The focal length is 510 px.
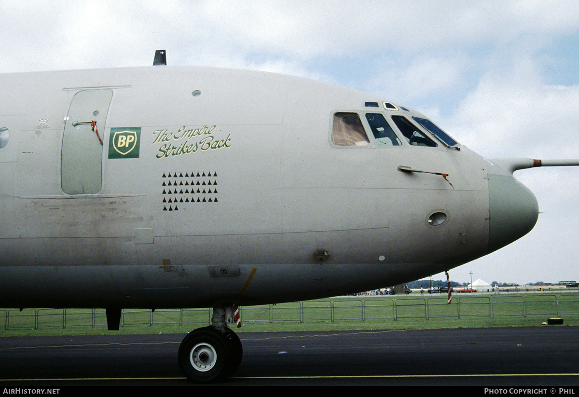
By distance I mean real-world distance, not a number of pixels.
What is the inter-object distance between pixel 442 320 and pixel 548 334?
8.30 metres

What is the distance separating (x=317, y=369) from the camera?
10.3 metres

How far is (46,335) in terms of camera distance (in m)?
21.4

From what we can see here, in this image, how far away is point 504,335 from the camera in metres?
16.5

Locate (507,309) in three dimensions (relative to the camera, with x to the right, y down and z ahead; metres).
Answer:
(12.90, 6.60, 30.22)

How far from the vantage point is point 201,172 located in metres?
8.18

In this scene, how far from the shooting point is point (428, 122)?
887cm

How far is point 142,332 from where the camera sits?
70.7 feet

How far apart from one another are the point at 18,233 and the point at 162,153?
8.78 feet

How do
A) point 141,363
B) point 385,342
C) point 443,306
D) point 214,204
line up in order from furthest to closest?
point 443,306 → point 385,342 → point 141,363 → point 214,204

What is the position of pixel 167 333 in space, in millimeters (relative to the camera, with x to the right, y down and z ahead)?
(-4969, 5488, 20734)

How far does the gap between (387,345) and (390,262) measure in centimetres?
704

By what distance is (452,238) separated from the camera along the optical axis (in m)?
8.13

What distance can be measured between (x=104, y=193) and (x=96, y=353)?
7989mm

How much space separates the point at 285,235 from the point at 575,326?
1564cm

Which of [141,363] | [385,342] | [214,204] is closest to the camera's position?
[214,204]

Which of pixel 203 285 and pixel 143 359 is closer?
pixel 203 285

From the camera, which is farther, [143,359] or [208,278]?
[143,359]

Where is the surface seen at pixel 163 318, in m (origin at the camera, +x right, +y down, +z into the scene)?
(-6.47, 6.19, 26.28)

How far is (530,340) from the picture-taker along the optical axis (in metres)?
14.6

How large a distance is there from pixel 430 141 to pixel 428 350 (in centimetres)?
663

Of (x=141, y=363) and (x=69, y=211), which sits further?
(x=141, y=363)

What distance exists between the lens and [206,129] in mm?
8375
